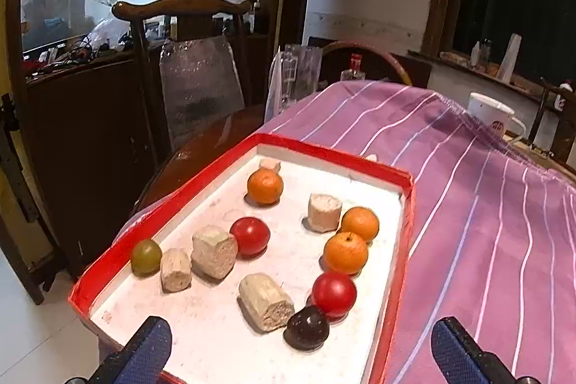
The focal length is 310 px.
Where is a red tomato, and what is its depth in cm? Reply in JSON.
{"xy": [334, 293], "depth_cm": 19.9}
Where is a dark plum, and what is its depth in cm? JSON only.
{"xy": [306, 328], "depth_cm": 18.1}
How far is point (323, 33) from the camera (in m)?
1.677
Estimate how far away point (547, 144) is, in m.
1.191
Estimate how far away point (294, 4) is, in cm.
142.8
